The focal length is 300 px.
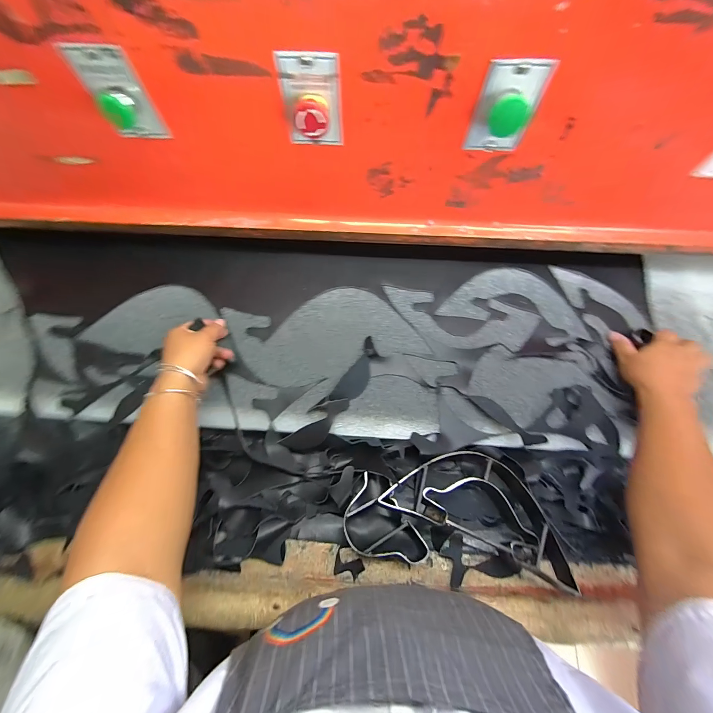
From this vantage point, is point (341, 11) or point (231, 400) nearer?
point (341, 11)

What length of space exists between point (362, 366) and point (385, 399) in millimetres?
62

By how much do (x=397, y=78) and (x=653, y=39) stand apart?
0.745 ft

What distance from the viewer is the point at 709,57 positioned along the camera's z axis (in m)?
0.28

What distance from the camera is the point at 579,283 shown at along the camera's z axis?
0.54m

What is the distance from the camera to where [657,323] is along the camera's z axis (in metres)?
0.51

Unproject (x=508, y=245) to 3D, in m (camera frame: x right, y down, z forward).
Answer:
(0.251, -0.183, 0.501)

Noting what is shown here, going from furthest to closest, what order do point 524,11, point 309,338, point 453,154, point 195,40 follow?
1. point 309,338
2. point 453,154
3. point 195,40
4. point 524,11

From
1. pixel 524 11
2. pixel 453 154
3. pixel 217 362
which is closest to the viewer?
pixel 524 11

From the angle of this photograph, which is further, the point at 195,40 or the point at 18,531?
the point at 18,531

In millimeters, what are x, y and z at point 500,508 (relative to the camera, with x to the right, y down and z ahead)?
(208, 220, 440)

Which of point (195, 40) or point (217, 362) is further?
point (217, 362)

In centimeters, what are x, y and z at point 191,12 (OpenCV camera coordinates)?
(-14.7, -30.8, 27.2)

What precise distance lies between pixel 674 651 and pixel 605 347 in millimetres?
391

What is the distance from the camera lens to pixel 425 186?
1.397 ft

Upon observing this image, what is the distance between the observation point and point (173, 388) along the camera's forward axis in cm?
37.2

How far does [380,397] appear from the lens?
47.5cm

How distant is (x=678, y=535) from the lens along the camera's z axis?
0.31 meters

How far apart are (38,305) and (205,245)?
304mm

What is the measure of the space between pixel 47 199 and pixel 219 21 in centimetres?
51.5

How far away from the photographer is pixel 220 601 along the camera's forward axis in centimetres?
37.2

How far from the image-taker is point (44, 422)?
1.492 ft

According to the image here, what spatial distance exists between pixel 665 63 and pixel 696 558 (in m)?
0.47
